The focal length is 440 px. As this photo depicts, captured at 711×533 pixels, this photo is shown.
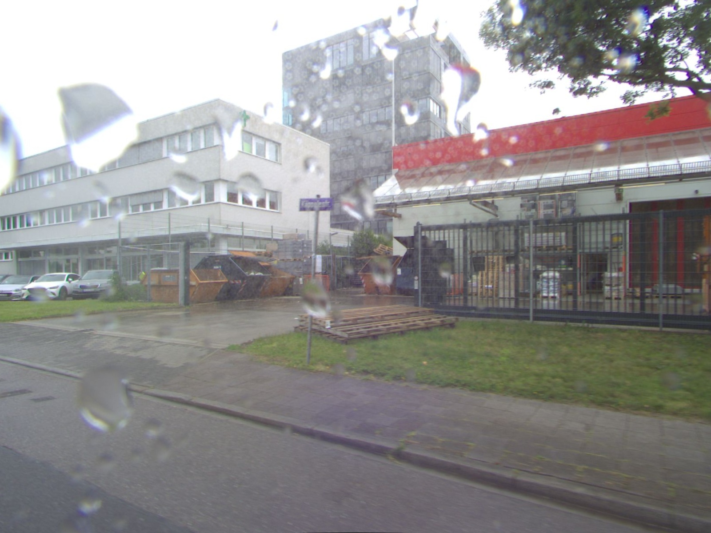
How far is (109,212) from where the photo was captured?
36.1 metres

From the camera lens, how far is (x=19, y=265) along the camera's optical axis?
44.3 metres

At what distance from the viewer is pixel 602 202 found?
22.1 m

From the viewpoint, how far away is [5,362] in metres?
8.21

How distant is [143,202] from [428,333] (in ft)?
102

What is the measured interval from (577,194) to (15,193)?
5157 centimetres

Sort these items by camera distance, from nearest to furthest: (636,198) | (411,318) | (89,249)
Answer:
(411,318) < (636,198) < (89,249)

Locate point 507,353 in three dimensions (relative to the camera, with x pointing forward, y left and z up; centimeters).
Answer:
(745, -260, -143)

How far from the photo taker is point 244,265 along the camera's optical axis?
22.5 meters

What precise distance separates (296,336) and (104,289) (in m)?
15.5

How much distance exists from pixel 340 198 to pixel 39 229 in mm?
41700

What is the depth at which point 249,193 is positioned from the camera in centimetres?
3616

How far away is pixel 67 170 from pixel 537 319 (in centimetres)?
4729

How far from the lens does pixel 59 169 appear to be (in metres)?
42.3

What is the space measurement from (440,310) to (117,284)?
1529 centimetres

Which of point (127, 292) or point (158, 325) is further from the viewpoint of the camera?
point (127, 292)

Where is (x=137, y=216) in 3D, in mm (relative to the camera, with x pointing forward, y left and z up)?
(33731, 16902, 3747)

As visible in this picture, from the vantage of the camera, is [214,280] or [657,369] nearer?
[657,369]

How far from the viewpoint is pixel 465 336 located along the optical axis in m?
8.87

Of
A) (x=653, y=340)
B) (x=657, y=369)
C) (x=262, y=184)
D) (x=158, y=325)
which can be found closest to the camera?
(x=657, y=369)

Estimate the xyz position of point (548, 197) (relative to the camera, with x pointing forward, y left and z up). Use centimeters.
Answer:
(2211, -970, 331)

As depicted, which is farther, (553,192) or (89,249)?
(89,249)

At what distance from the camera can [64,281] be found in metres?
23.0
